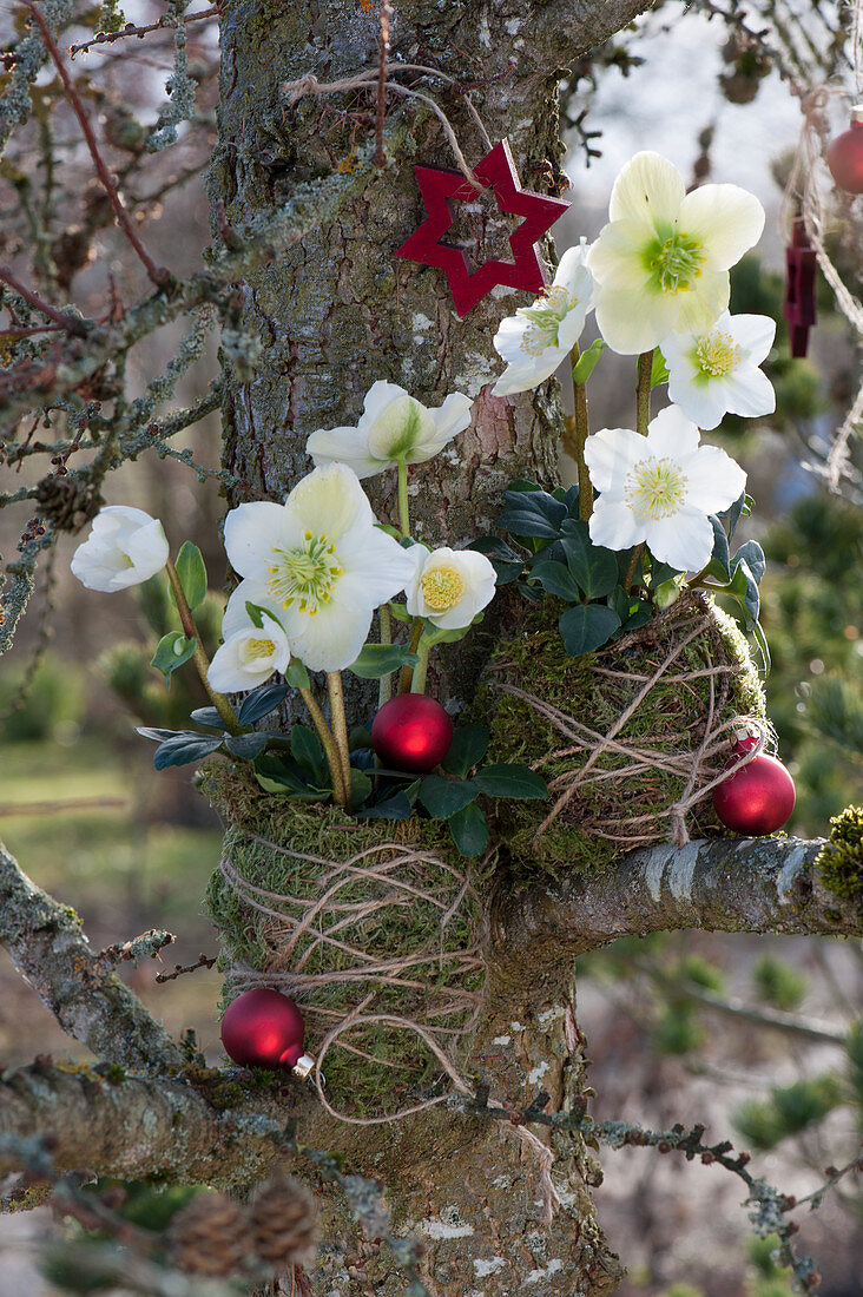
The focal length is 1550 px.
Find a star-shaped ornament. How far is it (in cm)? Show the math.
Location: (507, 203)
Endpoints: (485, 296), (486, 155)
Size in pixels = √((486 − 485)² + (296 − 155)²) = 141 px
Physical size ≈ 7.1 cm
Depth = focal length × physical size ÷ size in pixels = 1550 × 7.1 ÷ 141 = 78.0 cm
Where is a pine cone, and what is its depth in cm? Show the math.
Location: (284, 1223)
Endpoints: (282, 1177), (287, 1269)
Size in pixels = √((287 − 282)² + (1269 − 1177)²) = 92 px
Physical size ≈ 3.6 cm
Depth = focal length × physical size ÷ size in pixels = 1550 × 3.6 ÷ 92 = 60.7 cm
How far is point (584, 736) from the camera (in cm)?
75.2
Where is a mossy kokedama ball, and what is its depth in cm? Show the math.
Location: (594, 711)
Endpoints: (499, 830), (735, 623)
Size in pixels = √((735 − 499)² + (830 − 623)²) = 314 px
Physical size ≈ 15.4 cm
Depth = focal length × physical size ÷ size in pixels = 1550 × 15.4 ÷ 314 = 76.0 cm
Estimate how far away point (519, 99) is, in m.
0.812
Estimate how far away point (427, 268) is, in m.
0.809
